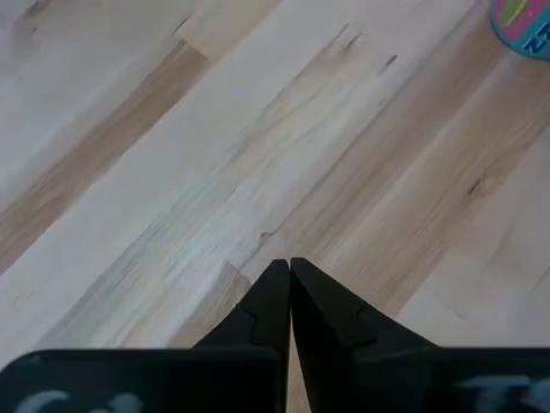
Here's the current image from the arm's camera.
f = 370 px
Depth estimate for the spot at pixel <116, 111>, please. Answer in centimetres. 22.8 centimetres, roughly.
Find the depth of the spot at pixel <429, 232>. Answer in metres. About 0.208 metres.
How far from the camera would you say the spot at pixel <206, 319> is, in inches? Roughly 7.7 inches from the viewpoint.
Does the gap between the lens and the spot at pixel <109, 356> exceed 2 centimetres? Yes.
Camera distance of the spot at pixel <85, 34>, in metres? About 0.244 metres from the camera.
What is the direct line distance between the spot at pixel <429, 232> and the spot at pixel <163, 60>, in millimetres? About 194 millimetres apart.
